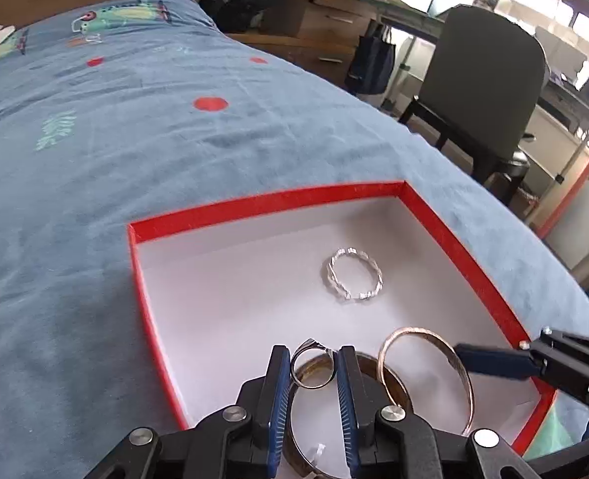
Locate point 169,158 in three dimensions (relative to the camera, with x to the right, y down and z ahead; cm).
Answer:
(-11.3, -7.5, 25.4)

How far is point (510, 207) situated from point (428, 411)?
1.386m

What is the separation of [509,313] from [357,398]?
0.156 meters

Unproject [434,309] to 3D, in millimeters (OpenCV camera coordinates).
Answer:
(101, 49, 201)

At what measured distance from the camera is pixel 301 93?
1.458 ft

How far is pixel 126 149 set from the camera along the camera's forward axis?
0.255 metres

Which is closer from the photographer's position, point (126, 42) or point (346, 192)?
point (346, 192)

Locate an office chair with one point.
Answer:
(480, 85)

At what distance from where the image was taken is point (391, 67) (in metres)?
1.473

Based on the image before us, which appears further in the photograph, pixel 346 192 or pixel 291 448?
pixel 346 192

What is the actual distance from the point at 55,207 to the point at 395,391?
10.74 inches

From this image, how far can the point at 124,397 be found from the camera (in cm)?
11.6

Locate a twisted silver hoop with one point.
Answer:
[353, 275]

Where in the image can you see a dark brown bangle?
[393,387]

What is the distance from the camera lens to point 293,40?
134.2 centimetres

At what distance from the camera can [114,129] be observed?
10.98 inches

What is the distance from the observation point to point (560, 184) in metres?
0.999

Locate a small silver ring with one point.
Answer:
(312, 371)

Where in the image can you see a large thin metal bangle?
(425, 370)

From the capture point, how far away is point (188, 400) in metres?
0.127

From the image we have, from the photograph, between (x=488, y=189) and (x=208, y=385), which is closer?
(x=208, y=385)

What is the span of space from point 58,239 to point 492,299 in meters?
0.307
